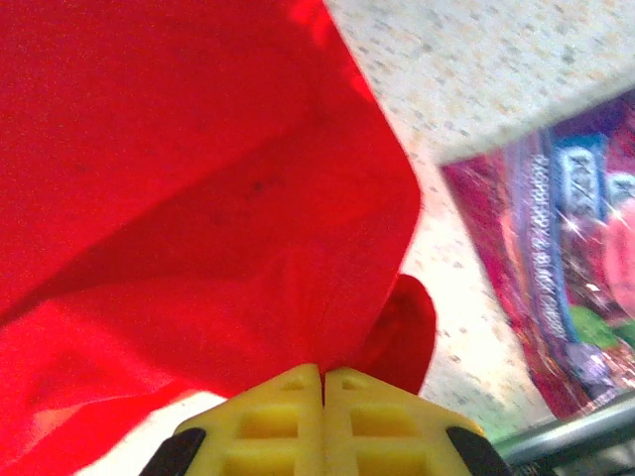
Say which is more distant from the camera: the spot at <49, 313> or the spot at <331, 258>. The farther one is the spot at <49, 313>.
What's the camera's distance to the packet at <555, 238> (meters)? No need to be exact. The packet at <555, 238> sits about 0.15m away.
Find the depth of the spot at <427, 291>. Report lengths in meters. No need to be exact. Its depth is about 0.19m.
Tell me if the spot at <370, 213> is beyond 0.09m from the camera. yes
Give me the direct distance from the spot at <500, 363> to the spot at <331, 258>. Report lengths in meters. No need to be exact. Best guess: 0.10m.
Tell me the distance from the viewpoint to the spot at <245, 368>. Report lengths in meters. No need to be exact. About 0.19m from the camera.
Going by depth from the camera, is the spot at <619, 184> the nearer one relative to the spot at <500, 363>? yes
